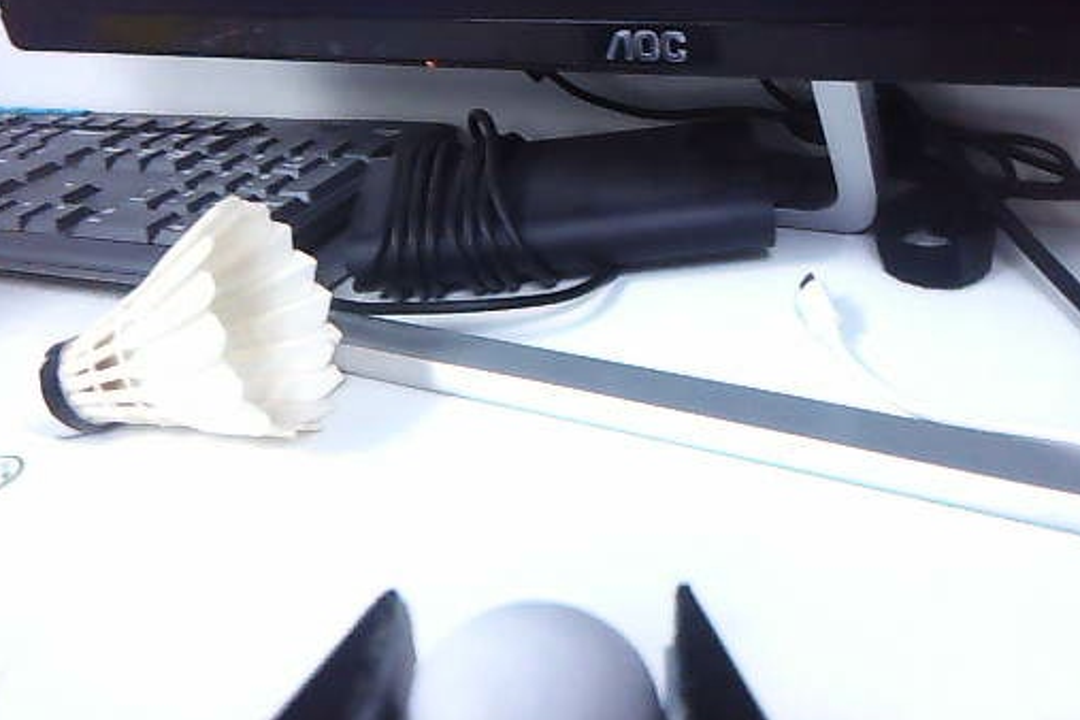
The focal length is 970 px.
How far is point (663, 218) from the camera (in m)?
0.330
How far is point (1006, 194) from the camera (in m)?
0.330
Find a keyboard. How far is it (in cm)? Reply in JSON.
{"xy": [54, 194], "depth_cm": 38.5}
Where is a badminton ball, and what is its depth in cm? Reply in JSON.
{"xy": [220, 346], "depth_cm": 24.5}
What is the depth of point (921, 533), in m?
0.220
